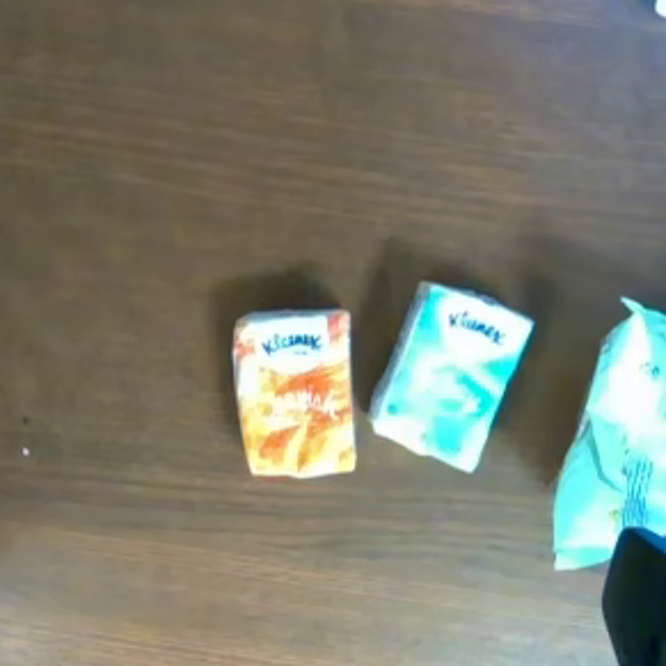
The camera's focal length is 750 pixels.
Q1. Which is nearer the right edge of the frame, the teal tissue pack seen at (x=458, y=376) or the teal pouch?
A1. the teal pouch

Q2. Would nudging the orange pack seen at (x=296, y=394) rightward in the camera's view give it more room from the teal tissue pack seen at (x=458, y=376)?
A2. no

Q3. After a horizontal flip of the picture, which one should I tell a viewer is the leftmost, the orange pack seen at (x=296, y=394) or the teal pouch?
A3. the teal pouch

